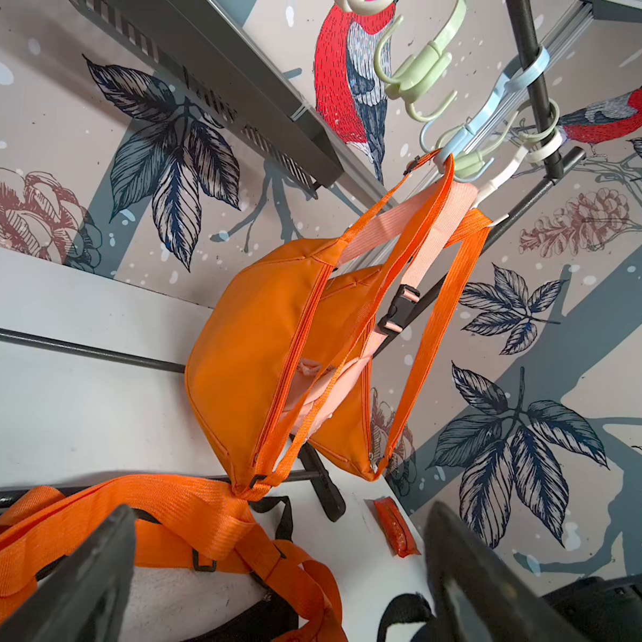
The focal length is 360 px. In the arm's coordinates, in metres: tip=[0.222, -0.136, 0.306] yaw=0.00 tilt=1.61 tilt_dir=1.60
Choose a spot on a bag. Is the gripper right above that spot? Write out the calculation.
Bag: at (278, 375)
Spot straight below the gripper: below the picture
Offset right in the picture ~ 0.096 m
Offset up in the picture ~ 0.305 m
Picture right, in the arm's axes = (cos(yaw), sin(yaw)) = (cos(0.00), sin(0.00)) = (1.000, 0.000)
Picture up, in the arm's axes = (-sin(yaw), cos(yaw)) = (0.000, 1.000)
Move = offset right * picture right + offset up * picture up = 0.096 * (1.000, 0.000) + 0.305 * (0.000, 1.000) = (0.096, 0.305) m
New position = tip + move = (0.222, -0.136) + (0.096, 0.305) = (0.318, 0.169) m
Distance to move = sqrt(0.096**2 + 0.305**2) = 0.320 m
Lined up (within 0.02 m)? 0.320 >= 0.02, so no
